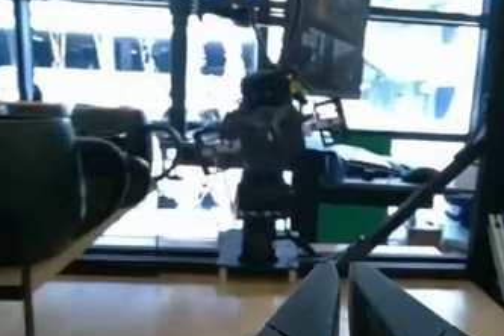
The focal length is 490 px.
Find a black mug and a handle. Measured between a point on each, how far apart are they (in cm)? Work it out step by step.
Black mug: pixel (11, 197), depth ≈ 33.9 cm
Handle: pixel (99, 147), depth ≈ 39.6 cm
Offset in the image plane ≈ 5.6 cm
Depth offset = 39.6 - 33.9 = 5.7 cm
Distance = √(offset in the image plane² + depth offset²) = √(5.6² + 5.7²) = 8.0 cm
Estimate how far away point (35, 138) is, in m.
0.347
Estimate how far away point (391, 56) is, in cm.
365.8
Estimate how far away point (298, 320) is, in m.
0.076
